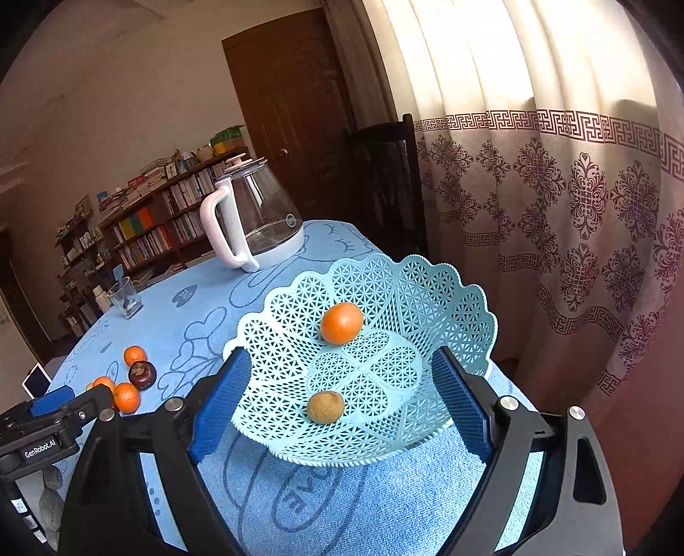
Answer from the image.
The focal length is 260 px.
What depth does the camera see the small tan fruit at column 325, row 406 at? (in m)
0.172 m.
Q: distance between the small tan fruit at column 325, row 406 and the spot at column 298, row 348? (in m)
0.091 m.
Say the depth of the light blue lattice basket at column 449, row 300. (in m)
0.216 m.
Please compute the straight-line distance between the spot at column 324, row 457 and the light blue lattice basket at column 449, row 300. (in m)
0.163 m.
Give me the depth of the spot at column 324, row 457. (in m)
0.125 m.
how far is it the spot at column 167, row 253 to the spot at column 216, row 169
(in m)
0.859 m.
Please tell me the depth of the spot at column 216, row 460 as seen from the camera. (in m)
0.165 m.
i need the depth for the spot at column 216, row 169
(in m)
1.666 m.
